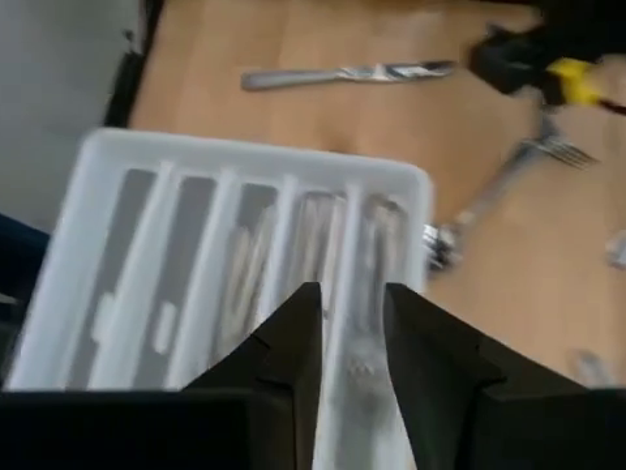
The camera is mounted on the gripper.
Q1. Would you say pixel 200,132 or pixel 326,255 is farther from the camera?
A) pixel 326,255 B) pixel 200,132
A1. B)

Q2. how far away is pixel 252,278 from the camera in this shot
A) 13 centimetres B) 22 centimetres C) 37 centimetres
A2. C)

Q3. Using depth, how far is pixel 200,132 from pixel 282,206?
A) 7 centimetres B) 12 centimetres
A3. B)

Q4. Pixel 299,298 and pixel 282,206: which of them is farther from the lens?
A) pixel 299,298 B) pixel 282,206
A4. B)

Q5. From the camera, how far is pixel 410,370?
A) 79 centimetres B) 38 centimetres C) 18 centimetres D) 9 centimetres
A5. D)

